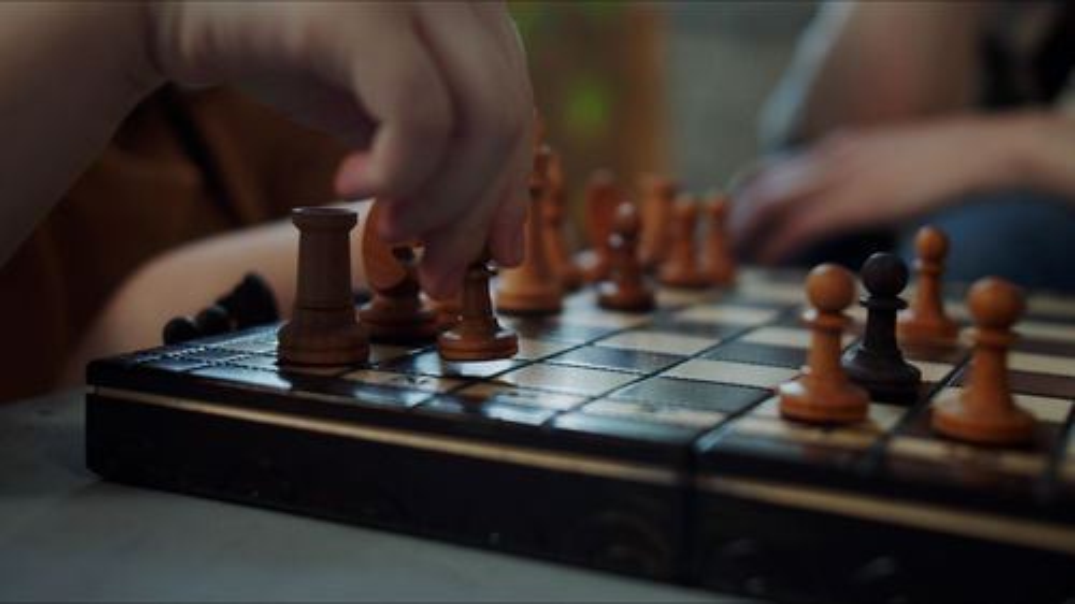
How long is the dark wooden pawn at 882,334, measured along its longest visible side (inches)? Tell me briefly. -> Somewhere around 2in.
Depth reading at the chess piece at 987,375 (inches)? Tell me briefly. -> Depth: 18in.
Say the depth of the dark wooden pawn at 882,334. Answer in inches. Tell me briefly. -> Estimated at 21in.
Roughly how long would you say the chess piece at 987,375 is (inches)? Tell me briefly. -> close to 2in
